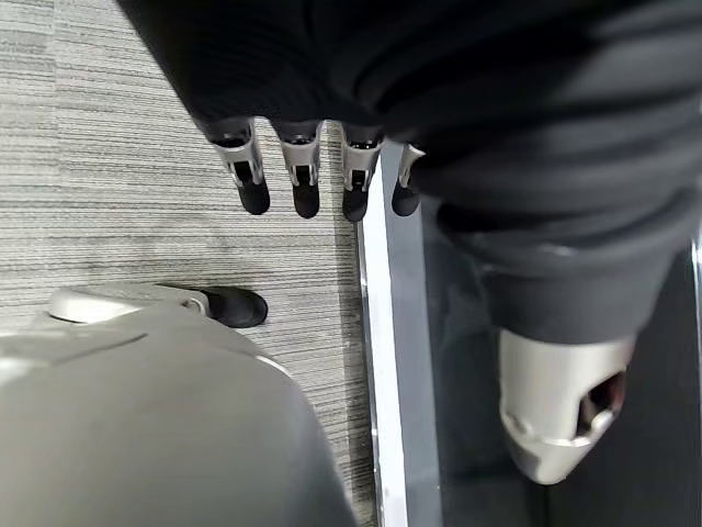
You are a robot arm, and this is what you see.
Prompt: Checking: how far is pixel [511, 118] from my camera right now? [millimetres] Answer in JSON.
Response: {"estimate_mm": 44}

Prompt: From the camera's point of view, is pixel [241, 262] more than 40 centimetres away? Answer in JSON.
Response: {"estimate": true}

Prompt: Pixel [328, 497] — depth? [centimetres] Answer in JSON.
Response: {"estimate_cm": 10.5}

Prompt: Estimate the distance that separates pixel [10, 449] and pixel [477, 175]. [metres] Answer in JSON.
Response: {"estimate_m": 0.142}

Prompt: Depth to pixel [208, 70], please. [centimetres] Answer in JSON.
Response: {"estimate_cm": 7.0}

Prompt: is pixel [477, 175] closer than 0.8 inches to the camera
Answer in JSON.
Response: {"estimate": false}

